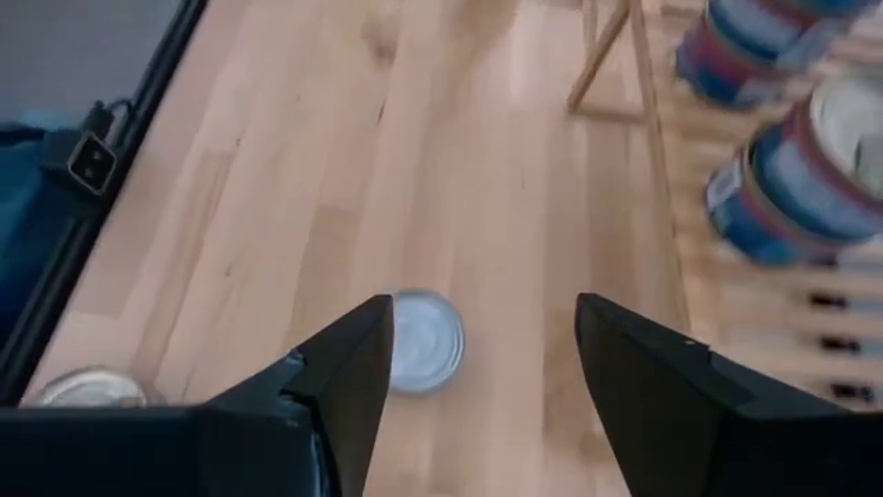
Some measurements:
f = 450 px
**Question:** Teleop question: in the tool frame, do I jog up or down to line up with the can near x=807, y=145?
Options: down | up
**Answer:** up

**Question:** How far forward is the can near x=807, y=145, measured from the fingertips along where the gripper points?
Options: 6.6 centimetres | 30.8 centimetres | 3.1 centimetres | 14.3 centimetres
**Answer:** 14.3 centimetres

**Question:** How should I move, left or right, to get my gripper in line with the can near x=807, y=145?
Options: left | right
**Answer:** right

